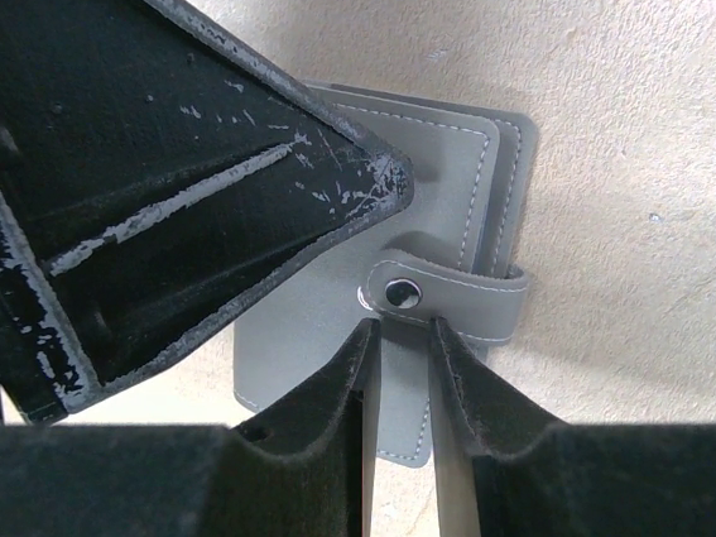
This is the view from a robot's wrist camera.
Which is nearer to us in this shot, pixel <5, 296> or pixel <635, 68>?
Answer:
pixel <5, 296>
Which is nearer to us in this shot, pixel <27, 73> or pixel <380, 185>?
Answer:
pixel <27, 73>
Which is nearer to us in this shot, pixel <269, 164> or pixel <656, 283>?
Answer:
pixel <269, 164>
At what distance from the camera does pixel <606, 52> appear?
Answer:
130 mm
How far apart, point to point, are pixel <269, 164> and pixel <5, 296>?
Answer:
46 mm
